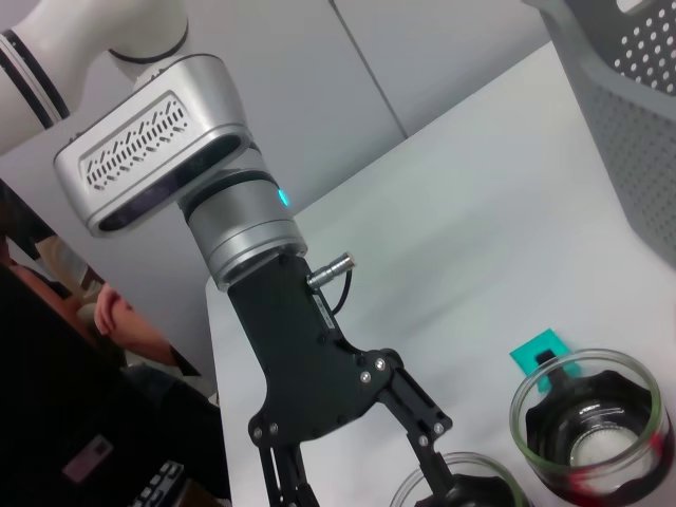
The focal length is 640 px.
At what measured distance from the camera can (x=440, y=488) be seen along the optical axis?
0.315 metres

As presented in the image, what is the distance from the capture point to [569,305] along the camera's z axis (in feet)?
1.446

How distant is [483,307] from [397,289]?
92mm

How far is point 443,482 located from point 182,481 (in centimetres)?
61.9

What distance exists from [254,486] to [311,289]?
223 millimetres

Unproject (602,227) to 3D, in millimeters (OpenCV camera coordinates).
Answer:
(191, -21, 477)

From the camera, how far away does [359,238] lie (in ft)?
2.105

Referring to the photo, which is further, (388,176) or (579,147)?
(388,176)

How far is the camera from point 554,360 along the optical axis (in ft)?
1.167

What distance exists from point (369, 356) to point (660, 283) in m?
0.219

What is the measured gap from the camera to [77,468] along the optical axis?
764 millimetres

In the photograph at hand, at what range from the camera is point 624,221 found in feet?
1.541

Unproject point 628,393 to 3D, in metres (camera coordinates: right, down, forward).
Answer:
(0.151, 0.073, 0.344)

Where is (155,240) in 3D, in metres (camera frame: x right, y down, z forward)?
(-0.220, -0.019, 0.748)

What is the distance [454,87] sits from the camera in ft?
2.487

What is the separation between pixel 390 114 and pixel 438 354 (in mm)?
366

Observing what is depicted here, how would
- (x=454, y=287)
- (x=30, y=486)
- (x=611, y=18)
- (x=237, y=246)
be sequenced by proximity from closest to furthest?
(x=237, y=246), (x=611, y=18), (x=454, y=287), (x=30, y=486)

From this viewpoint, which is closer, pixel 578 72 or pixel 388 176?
pixel 578 72

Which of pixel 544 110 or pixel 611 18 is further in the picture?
pixel 544 110

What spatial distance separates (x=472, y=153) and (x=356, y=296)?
19.5 cm

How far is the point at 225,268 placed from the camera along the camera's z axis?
0.334 metres

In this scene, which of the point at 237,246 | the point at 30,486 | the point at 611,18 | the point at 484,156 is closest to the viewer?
the point at 237,246

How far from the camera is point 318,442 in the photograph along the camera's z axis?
0.476m
